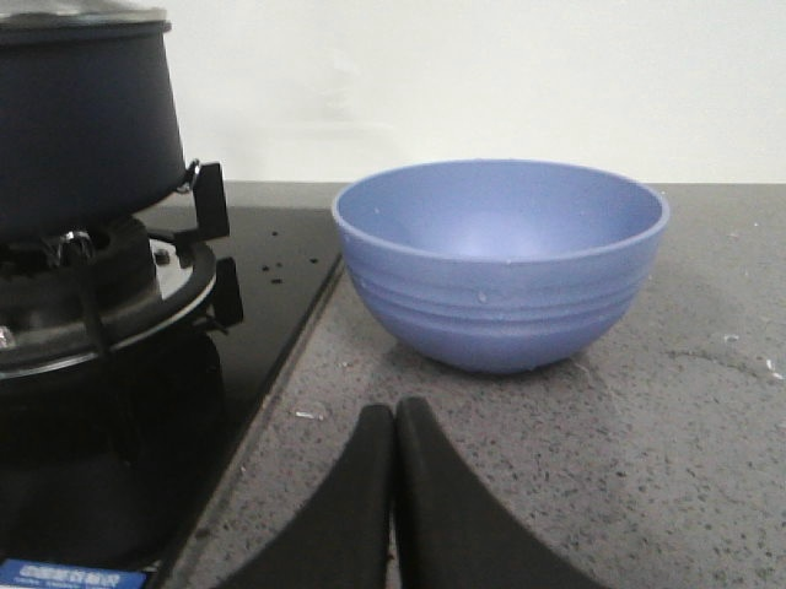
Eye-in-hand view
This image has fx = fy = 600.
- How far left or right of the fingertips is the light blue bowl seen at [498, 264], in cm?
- right 3.6 centimetres
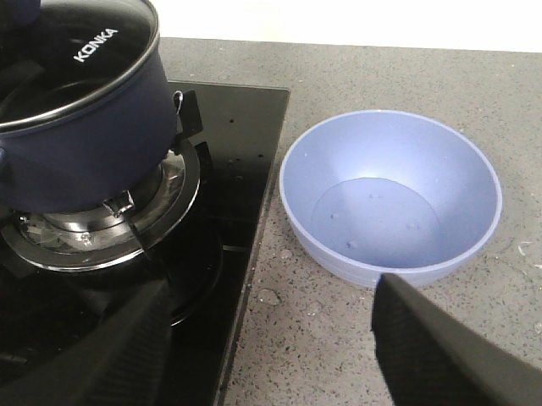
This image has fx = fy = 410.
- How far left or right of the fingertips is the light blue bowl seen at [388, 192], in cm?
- right 10.3 centimetres
